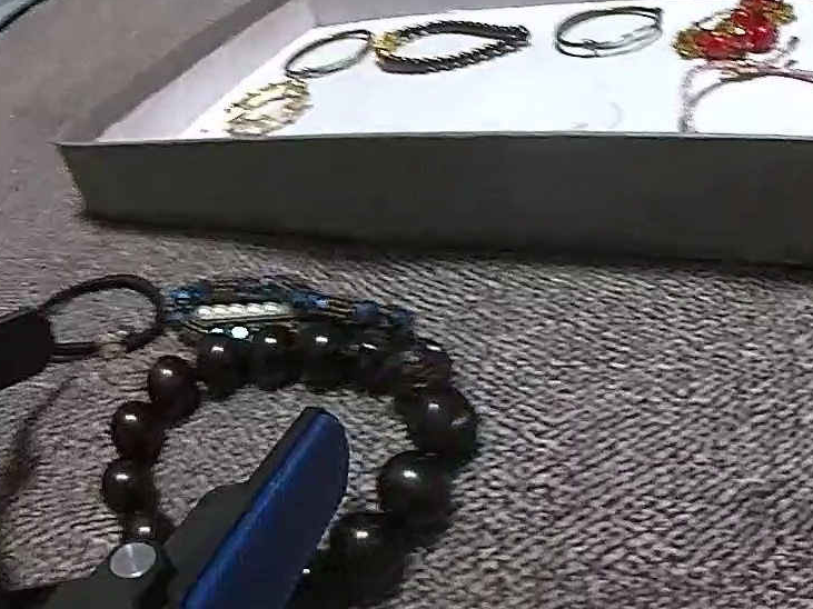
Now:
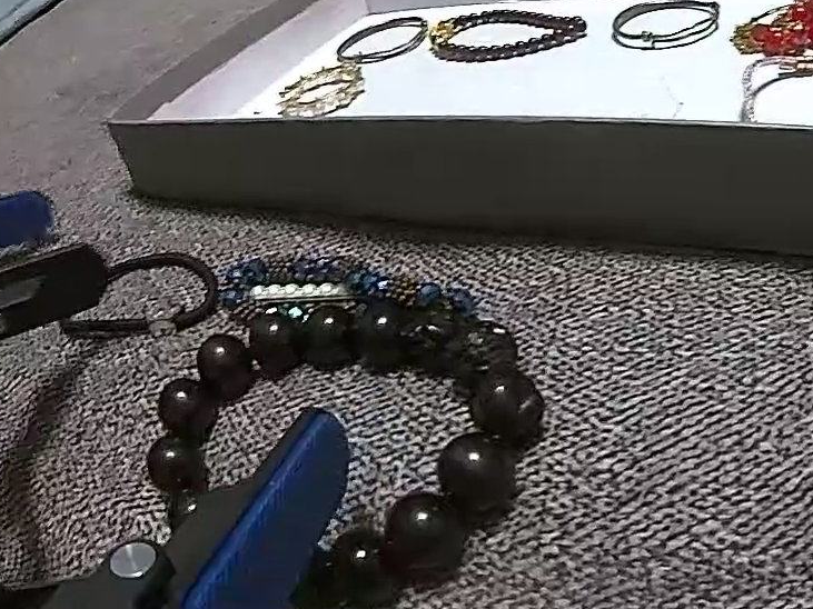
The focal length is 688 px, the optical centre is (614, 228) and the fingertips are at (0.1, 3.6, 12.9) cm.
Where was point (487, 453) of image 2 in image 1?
[423, 470]
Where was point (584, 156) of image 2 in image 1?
[523, 169]
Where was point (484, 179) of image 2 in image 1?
[421, 195]
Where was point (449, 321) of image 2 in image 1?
[386, 339]
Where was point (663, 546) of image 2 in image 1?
[600, 559]
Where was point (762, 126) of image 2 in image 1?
[699, 135]
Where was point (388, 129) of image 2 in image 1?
[332, 146]
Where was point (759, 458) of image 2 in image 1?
[693, 470]
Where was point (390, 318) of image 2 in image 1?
[330, 336]
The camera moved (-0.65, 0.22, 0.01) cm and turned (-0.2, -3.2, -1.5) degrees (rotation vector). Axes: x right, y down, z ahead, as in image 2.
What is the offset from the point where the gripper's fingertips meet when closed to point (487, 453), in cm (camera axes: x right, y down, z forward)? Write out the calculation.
In image 1: (423, 470)
Lens distortion: too large to triangulate
Depth by eye: about 11.8 cm
Right of the camera: about -2.3 cm
Down from the camera: about 4.1 cm
Offset = (right, down, depth) - fingertips = (-2.3, 4.1, 11.8) - (0.1, 3.6, 12.9) = (-2.4, 0.5, -1.1) cm
Between the fingers? maybe
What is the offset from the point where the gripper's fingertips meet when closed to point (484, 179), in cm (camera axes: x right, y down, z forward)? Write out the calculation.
In image 1: (421, 195)
Lens distortion: too large to triangulate
Depth by eye: about 17.3 cm
Right of the camera = (x - centre x) * depth / focal length = (484 - 614) * 17.3 / 688 = -3.3 cm
Down from the camera = (y - centre y) * depth / focal length = (179 - 228) * 17.3 / 688 = -1.2 cm
Offset = (right, down, depth) - fingertips = (-3.3, -1.2, 17.3) - (0.1, 3.6, 12.9) = (-3.4, -4.8, 4.4) cm
Between the fingers? no
